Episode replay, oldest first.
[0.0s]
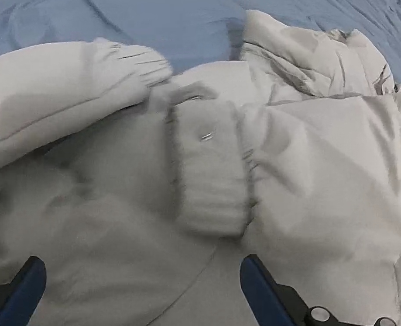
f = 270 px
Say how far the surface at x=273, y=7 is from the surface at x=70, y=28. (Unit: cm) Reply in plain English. distance from the surface at x=273, y=7 to the surface at x=70, y=28 is roughly 35.7 centimetres
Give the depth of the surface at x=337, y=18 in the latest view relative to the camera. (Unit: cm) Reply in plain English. The distance between the camera and the surface at x=337, y=18 in the latest view comes out to 46.4 centimetres.
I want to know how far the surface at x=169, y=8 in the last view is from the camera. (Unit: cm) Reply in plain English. The distance between the lens and the surface at x=169, y=8 in the last view is 39.2 centimetres.
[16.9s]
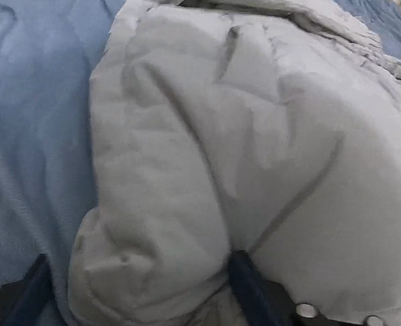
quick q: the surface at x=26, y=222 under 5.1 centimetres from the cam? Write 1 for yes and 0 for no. 0
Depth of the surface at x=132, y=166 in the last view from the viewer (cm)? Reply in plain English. From where the picture was taken, the surface at x=132, y=166 in the last view is about 10.6 centimetres away.
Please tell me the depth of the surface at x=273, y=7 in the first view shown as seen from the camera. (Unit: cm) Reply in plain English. The depth at the surface at x=273, y=7 in the first view shown is 43.5 centimetres.
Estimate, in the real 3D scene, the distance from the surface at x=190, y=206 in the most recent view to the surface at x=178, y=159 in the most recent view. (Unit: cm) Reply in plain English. As the crow flies, the surface at x=190, y=206 in the most recent view to the surface at x=178, y=159 in the most recent view is 2.0 centimetres.
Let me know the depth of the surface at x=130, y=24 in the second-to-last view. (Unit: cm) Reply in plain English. The depth of the surface at x=130, y=24 in the second-to-last view is 35.9 centimetres.
